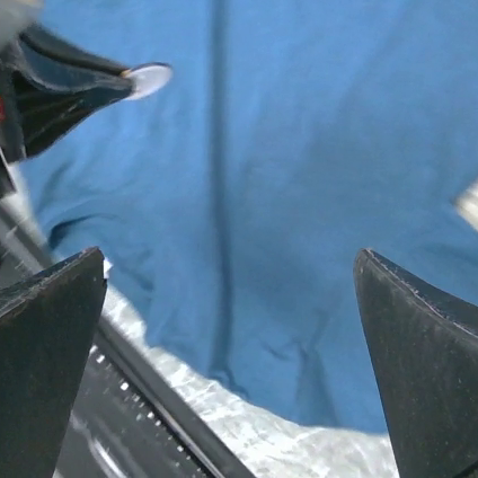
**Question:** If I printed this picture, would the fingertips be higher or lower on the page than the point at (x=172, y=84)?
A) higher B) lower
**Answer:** B)

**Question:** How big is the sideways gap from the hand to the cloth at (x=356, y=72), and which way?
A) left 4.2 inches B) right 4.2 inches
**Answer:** B)

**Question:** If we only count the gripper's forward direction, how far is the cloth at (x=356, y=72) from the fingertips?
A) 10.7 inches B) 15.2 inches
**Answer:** A)

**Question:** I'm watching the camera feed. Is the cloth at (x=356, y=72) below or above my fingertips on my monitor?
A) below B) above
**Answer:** B)

